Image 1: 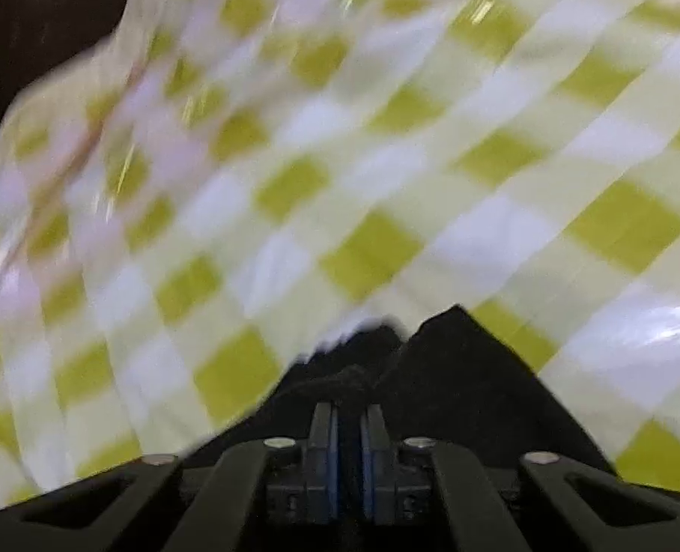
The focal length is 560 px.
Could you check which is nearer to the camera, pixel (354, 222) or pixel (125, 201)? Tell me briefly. I'd say pixel (354, 222).
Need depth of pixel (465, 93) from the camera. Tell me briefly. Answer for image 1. The depth is 16.7 in.
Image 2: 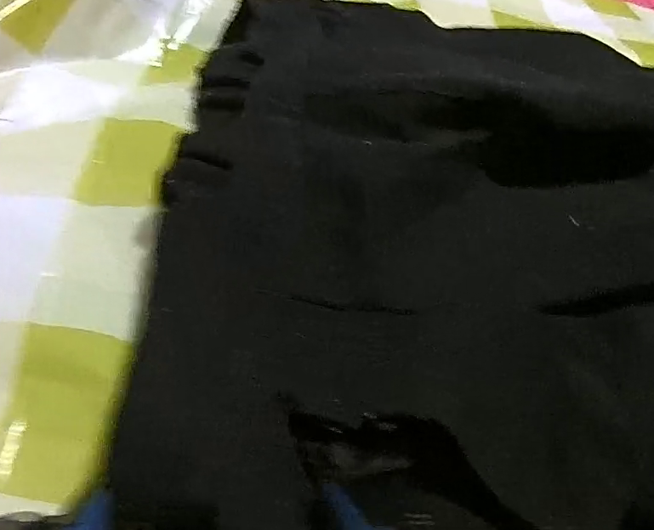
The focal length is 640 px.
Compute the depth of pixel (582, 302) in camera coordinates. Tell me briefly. About 7.8 in from the camera.
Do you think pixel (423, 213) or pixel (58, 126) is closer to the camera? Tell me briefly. Pixel (423, 213), by the look of it.
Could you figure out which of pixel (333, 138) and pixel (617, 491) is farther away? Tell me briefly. Pixel (333, 138), by depth.
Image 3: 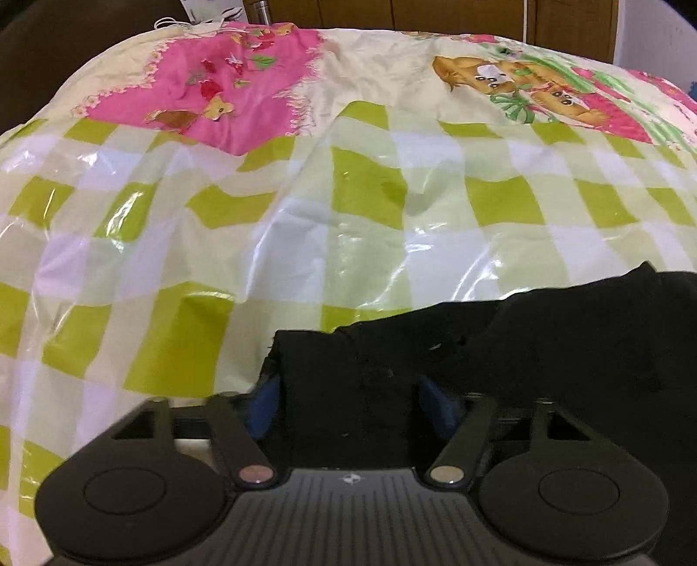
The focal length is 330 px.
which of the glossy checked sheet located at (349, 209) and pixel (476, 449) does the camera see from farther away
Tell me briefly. That would be the glossy checked sheet located at (349, 209).
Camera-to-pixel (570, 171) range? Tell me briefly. Roughly 9.2 in from the viewpoint.
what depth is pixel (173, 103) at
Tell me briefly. Looks like 13.2 in.
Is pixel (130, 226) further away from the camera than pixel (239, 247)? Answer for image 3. Yes
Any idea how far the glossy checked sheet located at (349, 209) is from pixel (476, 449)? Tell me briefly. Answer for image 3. The distance is about 6.5 in.
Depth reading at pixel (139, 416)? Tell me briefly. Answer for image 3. 2.9 in.
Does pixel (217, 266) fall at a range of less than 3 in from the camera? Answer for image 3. No
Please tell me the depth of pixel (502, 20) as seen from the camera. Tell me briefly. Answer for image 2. That's 16.9 in.
